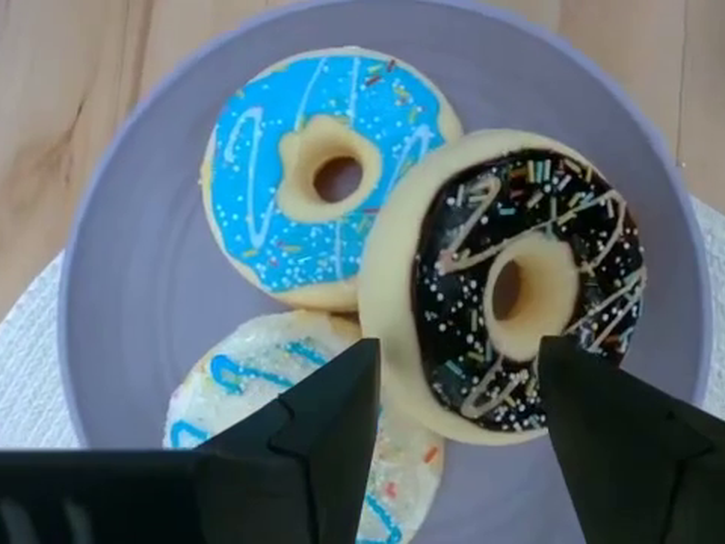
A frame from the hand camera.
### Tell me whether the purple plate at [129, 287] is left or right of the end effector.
left

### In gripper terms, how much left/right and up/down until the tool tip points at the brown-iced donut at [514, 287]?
right: 0.015 m, up: 0.009 m

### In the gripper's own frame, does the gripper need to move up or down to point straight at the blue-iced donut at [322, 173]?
up

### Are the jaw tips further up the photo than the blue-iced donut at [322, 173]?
no

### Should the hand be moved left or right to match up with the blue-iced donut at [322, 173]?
left

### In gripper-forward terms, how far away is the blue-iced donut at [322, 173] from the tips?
roughly 0.064 m

